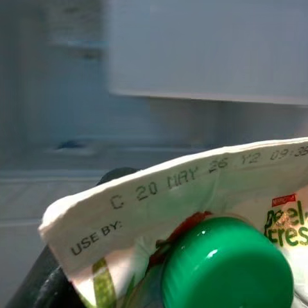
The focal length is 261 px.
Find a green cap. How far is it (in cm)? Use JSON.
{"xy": [226, 262], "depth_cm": 5.7}
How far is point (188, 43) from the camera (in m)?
0.17
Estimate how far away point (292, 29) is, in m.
0.18
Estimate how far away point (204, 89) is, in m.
0.18
